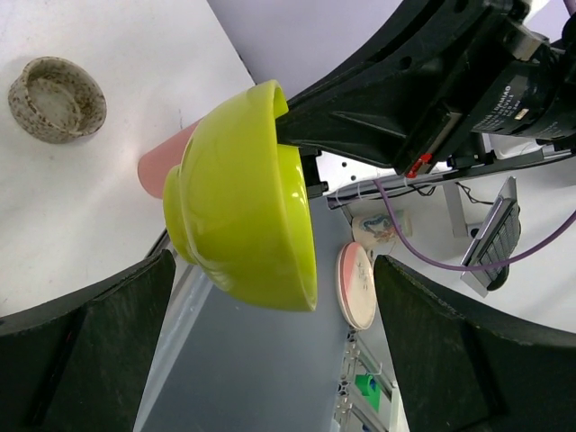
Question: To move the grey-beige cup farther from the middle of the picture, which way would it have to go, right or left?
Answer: Left

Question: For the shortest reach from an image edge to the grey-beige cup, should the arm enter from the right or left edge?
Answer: Left

